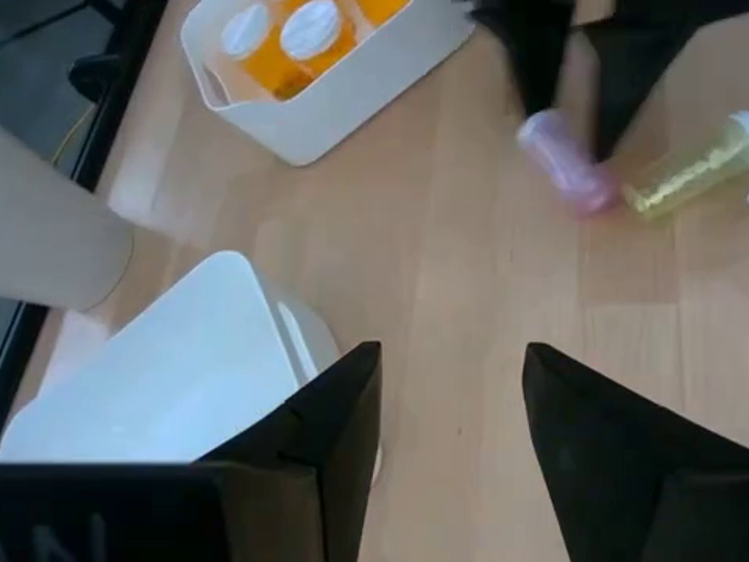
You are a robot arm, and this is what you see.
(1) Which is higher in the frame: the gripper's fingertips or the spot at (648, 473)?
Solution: the gripper's fingertips
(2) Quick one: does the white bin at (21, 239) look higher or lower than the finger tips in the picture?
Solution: higher
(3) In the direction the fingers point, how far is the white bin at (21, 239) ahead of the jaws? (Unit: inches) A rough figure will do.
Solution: 10 in
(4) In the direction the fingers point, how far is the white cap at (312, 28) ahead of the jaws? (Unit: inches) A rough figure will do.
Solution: 11 in
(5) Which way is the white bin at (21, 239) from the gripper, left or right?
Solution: left
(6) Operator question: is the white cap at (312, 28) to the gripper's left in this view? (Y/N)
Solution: Y
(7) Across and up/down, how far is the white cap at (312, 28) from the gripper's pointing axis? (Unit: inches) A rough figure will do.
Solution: 3 in left / 4 in up
